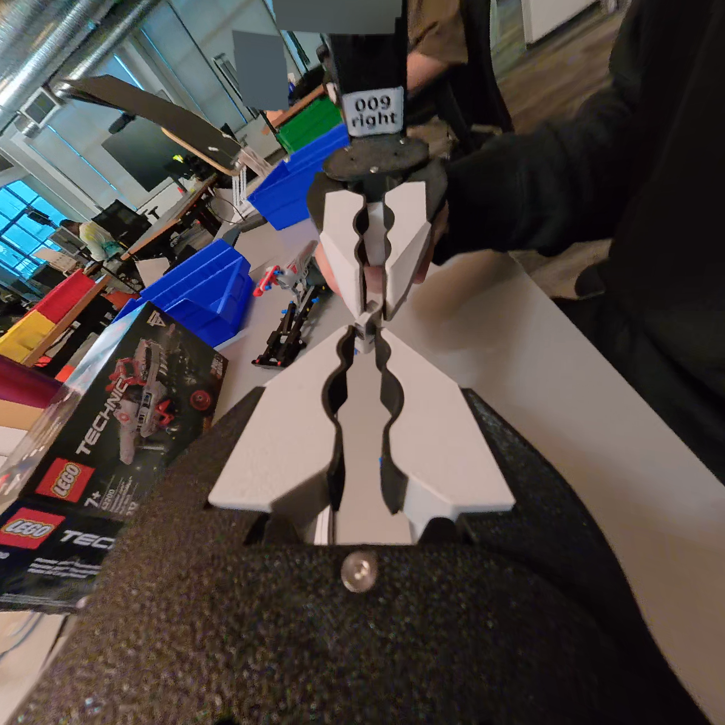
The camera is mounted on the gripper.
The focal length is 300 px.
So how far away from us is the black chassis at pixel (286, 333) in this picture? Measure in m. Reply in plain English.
Measured from the camera, the black chassis at pixel (286, 333) is 0.414 m away.
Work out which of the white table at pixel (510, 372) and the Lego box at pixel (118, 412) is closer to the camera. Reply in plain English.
Checking the white table at pixel (510, 372) against the Lego box at pixel (118, 412), the one with less depth is the white table.
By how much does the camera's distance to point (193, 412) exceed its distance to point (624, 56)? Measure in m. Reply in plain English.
In this image, point (193, 412) is behind point (624, 56) by roughly 0.163 m.
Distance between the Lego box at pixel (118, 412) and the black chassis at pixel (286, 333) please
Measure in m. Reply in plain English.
A straight line from the Lego box at pixel (118, 412) to the black chassis at pixel (286, 333) would be 0.201 m long.
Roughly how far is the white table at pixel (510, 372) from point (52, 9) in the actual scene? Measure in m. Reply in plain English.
The white table at pixel (510, 372) and point (52, 9) sit about 6.855 m from each other.
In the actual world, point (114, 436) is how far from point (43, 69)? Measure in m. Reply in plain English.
Point (114, 436) and point (43, 69) are 7.278 m apart.
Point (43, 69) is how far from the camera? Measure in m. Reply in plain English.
Point (43, 69) lies at roughly 4.343 m from the camera.
